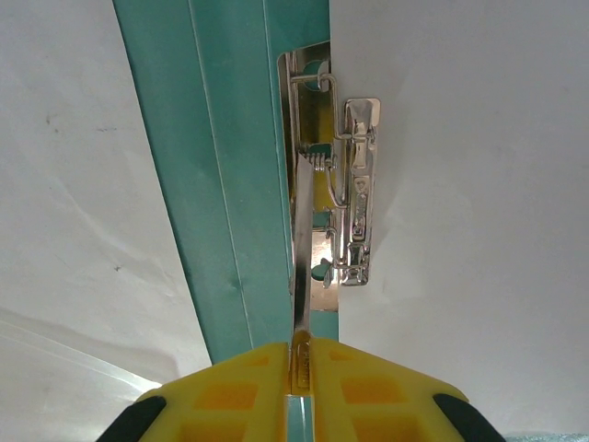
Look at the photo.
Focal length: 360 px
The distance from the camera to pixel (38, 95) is 11.0 cm.
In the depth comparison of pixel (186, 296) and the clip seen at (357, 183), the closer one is the clip seen at (357, 183).
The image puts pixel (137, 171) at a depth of 12.2 cm.
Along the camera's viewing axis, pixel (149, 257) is 14.0 cm out.
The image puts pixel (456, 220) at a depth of 12.9 cm.
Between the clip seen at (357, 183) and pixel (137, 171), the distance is 7.5 cm.
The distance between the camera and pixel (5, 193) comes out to 12.7 cm.
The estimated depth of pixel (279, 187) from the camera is 12.1 cm.
